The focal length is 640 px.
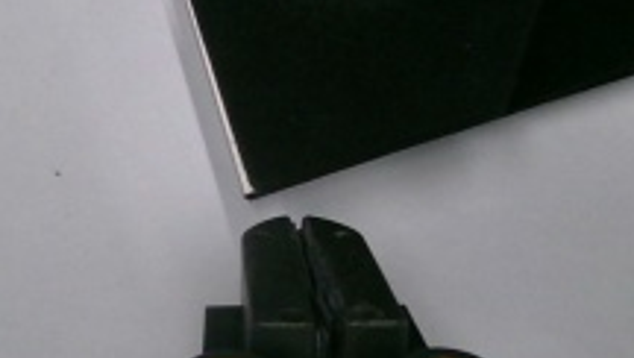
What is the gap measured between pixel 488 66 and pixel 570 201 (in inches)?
1.21

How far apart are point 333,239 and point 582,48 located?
0.071 m

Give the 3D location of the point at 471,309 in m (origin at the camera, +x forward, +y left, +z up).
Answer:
(0.124, -0.029, -0.025)

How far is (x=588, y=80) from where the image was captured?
0.132m

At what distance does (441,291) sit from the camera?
0.408ft

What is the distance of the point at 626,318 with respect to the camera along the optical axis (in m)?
0.123

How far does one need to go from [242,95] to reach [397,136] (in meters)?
0.033

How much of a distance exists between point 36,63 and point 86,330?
5.9 cm

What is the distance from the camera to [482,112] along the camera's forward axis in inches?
5.17

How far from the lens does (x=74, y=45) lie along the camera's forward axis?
136mm

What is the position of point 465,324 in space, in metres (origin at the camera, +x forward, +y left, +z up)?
(0.123, -0.028, -0.028)

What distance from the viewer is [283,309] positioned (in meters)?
0.078

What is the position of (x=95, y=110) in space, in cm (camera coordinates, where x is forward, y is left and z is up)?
(13.3, 4.7, 1.5)

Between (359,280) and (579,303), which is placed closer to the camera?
(359,280)

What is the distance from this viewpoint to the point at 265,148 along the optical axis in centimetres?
13.0

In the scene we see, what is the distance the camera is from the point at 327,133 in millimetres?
131

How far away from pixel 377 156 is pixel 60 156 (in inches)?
2.61

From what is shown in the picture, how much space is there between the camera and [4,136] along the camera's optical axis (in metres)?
0.132

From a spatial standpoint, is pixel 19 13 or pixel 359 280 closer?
pixel 359 280

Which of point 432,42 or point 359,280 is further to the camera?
point 432,42

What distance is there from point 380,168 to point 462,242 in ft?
0.069
